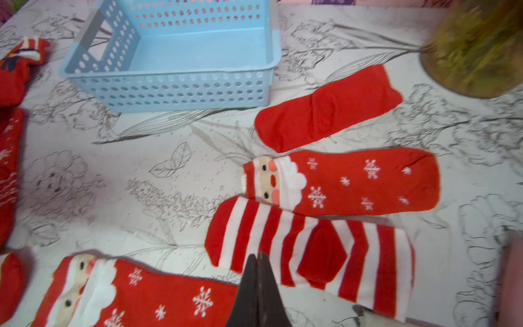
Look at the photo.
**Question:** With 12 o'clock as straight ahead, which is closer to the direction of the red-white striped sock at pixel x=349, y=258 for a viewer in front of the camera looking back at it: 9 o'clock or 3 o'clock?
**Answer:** 9 o'clock

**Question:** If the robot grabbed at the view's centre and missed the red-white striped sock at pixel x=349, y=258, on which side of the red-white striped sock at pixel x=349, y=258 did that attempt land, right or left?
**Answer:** left

